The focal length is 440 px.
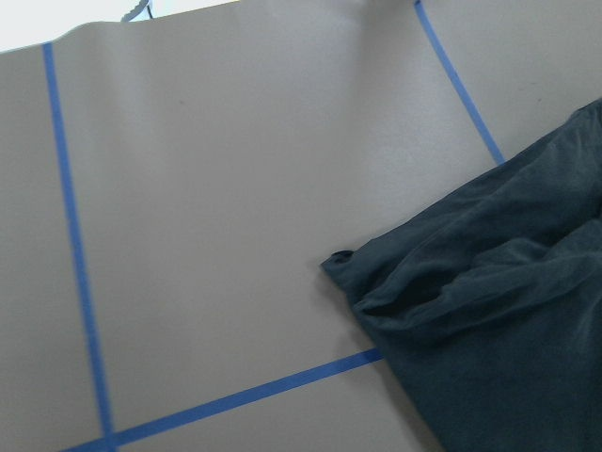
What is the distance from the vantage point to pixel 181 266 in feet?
1.244

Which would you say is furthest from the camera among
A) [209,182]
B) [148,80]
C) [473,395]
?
[148,80]

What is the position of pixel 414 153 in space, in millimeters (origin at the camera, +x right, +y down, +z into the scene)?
(110, -72, 425)

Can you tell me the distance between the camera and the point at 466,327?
358 millimetres

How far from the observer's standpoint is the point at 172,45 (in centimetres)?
46.5

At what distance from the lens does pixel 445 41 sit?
47.4cm

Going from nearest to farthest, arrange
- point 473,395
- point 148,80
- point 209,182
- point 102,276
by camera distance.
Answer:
point 473,395
point 102,276
point 209,182
point 148,80

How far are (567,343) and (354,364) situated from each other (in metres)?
0.174

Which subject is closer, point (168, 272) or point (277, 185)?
point (168, 272)

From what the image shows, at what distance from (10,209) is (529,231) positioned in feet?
1.528

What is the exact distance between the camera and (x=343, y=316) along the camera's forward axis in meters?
0.366

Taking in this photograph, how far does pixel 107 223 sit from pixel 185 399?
0.169 m

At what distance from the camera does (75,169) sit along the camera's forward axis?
0.411 metres

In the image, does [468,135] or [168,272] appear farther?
[468,135]

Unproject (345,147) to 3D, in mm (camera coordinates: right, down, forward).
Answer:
(43, -79, 426)

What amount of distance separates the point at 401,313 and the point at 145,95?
1.067 feet

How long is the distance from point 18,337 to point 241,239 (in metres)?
0.197

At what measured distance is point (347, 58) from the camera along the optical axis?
1.521ft

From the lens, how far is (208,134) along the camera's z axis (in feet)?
1.403

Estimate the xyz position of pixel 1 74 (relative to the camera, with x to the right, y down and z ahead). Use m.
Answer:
(-0.309, -0.158, 0.448)

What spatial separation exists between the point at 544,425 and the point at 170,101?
1.429 feet

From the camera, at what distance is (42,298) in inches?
14.46
